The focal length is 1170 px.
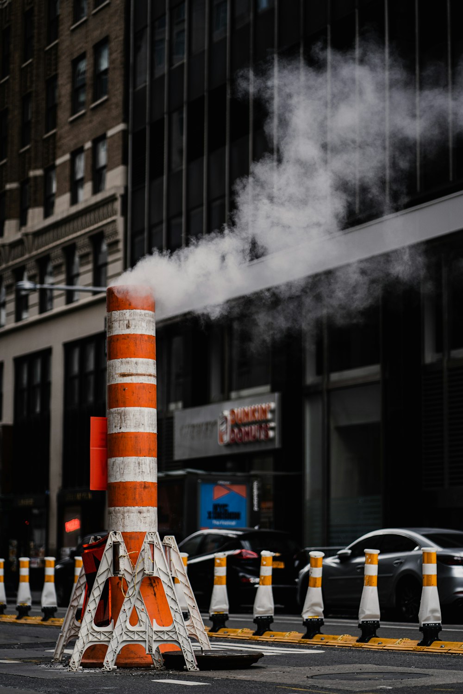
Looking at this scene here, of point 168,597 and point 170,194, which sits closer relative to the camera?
point 168,597

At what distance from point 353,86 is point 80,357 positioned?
1797 cm

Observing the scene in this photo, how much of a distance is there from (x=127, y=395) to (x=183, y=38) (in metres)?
24.3

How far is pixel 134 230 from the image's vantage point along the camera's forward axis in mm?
35500

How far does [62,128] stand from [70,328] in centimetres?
726

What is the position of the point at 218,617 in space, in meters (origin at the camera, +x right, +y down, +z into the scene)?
(-0.17, 3.40, 14.65)

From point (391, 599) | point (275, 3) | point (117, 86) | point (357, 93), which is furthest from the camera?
point (117, 86)

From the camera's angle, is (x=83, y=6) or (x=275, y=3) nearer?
(x=275, y=3)

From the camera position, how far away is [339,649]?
39.7 feet

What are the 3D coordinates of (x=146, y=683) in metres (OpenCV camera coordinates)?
(-0.66, 2.63, 9.12)

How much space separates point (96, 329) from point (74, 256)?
3583 mm

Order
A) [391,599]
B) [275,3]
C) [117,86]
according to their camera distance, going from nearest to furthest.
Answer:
[391,599] → [275,3] → [117,86]

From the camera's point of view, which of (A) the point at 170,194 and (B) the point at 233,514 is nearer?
(B) the point at 233,514

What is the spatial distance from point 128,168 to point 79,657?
1076 inches

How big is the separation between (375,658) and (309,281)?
610 inches

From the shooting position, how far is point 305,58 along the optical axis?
2645cm

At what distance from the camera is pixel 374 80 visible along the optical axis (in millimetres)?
23531

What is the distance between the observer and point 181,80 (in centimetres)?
3297

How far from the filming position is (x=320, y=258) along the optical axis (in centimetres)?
2528

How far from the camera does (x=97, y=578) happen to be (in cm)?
1044

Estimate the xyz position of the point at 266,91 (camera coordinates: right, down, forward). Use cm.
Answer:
(85, -626, 2855)

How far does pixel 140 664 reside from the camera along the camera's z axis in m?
10.1

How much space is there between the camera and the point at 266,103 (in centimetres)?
2823
